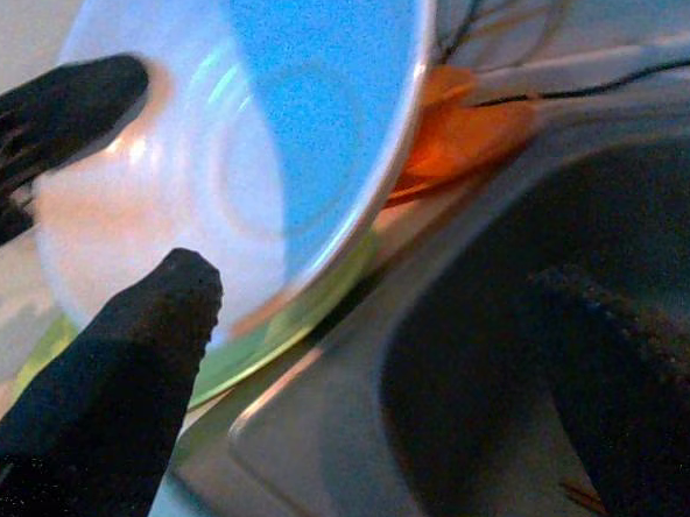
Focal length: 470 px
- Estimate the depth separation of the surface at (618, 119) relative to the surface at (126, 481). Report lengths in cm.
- 29.4 centimetres.
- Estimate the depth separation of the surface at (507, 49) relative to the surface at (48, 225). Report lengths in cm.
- 28.2 centimetres.
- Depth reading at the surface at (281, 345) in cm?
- 21.9 centimetres.
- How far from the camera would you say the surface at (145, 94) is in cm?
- 19.5 centimetres.
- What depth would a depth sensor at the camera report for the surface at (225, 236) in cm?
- 18.2 centimetres.
